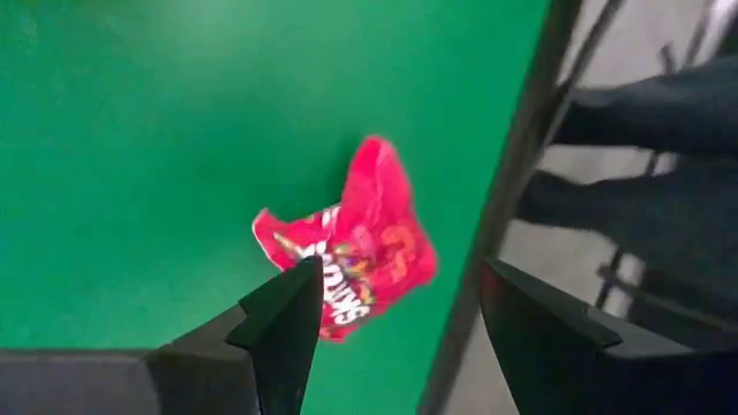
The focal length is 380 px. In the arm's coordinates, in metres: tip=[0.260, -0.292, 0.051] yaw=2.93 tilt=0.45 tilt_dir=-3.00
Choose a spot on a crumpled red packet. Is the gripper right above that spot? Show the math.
Crumpled red packet: at (345, 249)
Going straight down, the gripper lands at: (359, 243)
Error right in the picture ≈ -0.006 m
Error up in the picture ≈ -0.002 m
Picture right, in the arm's axes = (cos(yaw), sin(yaw)) = (cos(2.93), sin(2.93)) = (-0.978, 0.210)
Picture up, in the arm's axes = (-sin(yaw), cos(yaw)) = (-0.210, -0.978)
Move = error right × picture right + error up × picture up = -0.006 × (-0.978, 0.210) + (-0.002) × (-0.210, -0.978) = (0.006, 0.001) m
Target = tip + move = (0.260, -0.292) + (0.006, 0.001) = (0.266, -0.291) m
Distance to move = √(0.006² + 0.001²) = 0.006 m
Lined up (within 0.02 m)? 0.006 < 0.02, so yes
